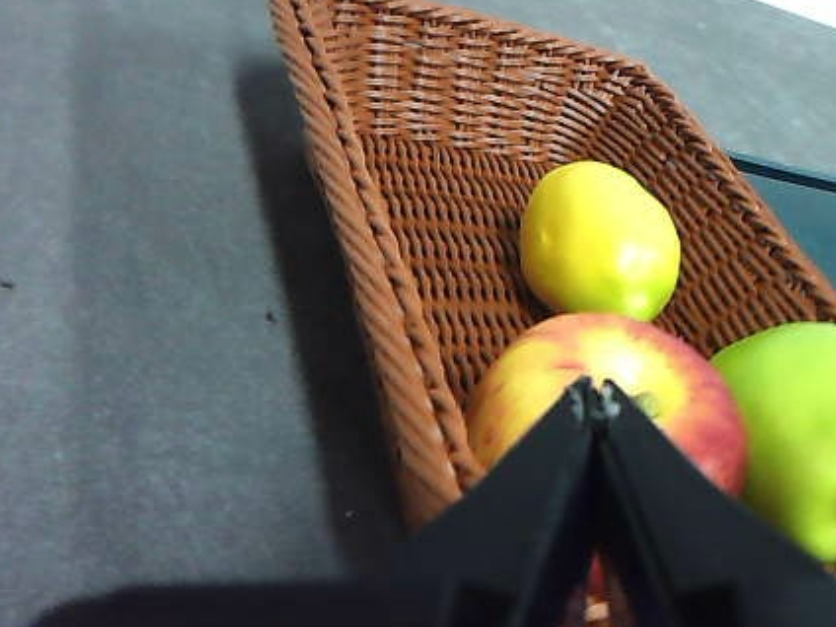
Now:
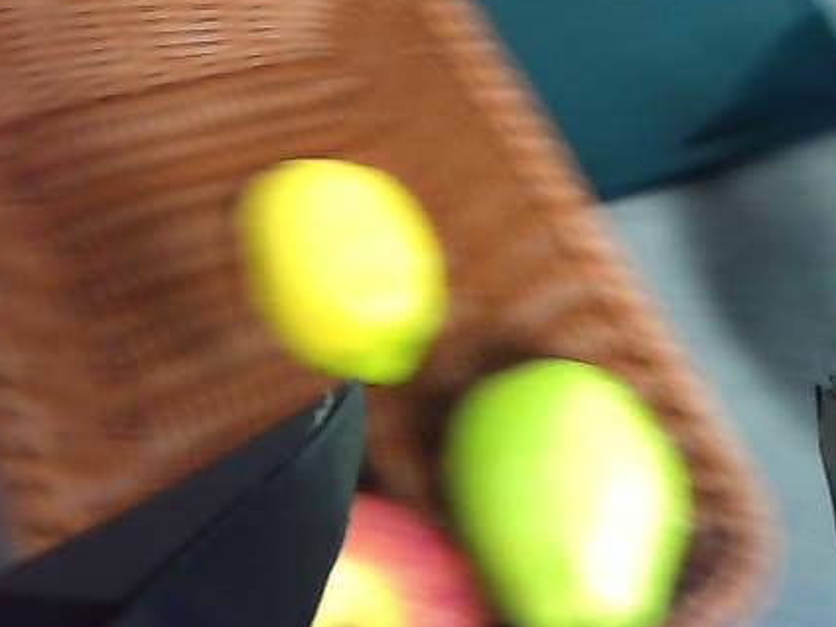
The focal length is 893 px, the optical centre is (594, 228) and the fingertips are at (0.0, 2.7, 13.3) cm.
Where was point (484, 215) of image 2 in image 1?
[703, 254]
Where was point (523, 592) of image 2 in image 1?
[792, 459]
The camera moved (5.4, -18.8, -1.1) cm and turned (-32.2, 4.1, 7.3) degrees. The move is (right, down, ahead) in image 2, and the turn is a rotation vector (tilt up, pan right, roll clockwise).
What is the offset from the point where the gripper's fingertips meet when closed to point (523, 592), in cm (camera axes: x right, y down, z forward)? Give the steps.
Same point in image 1: (792, 459)
Lens distortion: small
Corrected for the turn = (792, 459) rotated by (32.2, -4.1, -7.3) degrees = (723, -79)
Shift in y = -79 − 592 = -671 px
Pixels from centre = -79 − 228 = -307 px
Depth = (focal length × move down − pixels from centre × move ahead) ÷ shift = (893 × (-18.8) − (-307) × (-1.1)) ÷ (-671) = (-16788.4 − 337.7) ÷ (-671) = -17126.1 ÷ (-671) = 25.5 cm
Right of the camera = (x − centre x) × depth ÷ focal length = (523 − 594) × 25.5 ÷ 893 = -2.0 cm
Down from the camera = (y − centre y) × depth ÷ focal length = (592 − 228) × 25.5 ÷ 893 = 10.4 cm
Offset = (right, down, depth) − fingertips = (-2.0, 10.4, 25.5) − (0.0, 2.7, 13.3) = (-2.0, 7.7, 12.2) cm
Between the fingers? no
